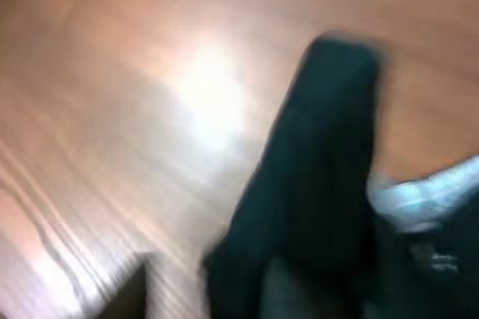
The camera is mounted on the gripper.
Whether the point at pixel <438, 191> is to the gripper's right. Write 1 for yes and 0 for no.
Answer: 1
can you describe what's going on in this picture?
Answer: it's a blurry close view of a brown wood-grain surface with a bright glare on it. something dark, maybe fabric or part of the gripper, reaches up from the bottom, and there's a pale, shiny bit at the right.
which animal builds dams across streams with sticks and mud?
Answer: beavers do that.
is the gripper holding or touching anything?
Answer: it's too blurry to say for sure, since it isn't clear which dark parts belong to the gripper.
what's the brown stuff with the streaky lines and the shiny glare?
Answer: it looks like a wood-grain surface, maybe a floor or a tabletop.
